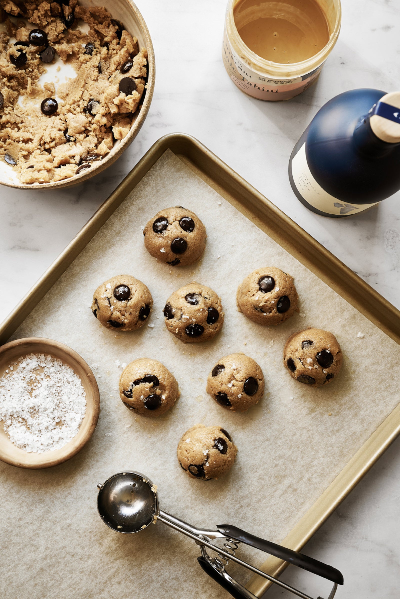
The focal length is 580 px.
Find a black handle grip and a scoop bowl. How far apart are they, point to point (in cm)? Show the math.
Black handle grip: at (283, 553), depth: about 35.7 cm
Scoop bowl: at (128, 502), depth: about 40.3 cm
Difference across the image: about 10.3 cm
Depth difference = 40.3 - 35.7 = 4.6 cm
Total distance = sqrt(difference across the image^2 + depth difference^2) = sqrt(10.3^2 + 4.6^2) = 11.3 cm
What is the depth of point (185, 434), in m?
0.416
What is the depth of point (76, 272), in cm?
42.1
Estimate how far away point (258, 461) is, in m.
0.419
